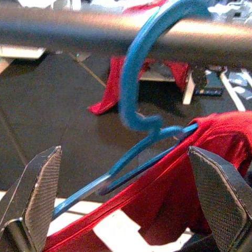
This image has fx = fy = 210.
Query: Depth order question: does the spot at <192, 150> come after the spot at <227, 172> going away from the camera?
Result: Yes
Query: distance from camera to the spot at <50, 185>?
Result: 8.5 centimeters
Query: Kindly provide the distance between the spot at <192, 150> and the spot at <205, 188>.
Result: 1.8 centimeters
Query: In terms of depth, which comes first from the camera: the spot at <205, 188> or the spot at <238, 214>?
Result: The spot at <238, 214>
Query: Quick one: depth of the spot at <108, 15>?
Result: 8.6 centimeters
